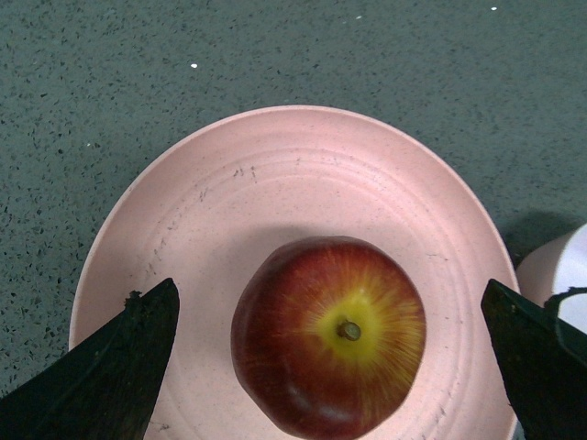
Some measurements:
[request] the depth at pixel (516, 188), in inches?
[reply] 10.3
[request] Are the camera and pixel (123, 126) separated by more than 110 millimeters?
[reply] yes
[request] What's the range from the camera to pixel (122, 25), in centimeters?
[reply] 22.4
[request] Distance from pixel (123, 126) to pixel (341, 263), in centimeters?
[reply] 15.2
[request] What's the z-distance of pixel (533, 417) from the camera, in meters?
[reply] 0.083
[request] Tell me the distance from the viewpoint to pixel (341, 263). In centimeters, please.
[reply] 13.6
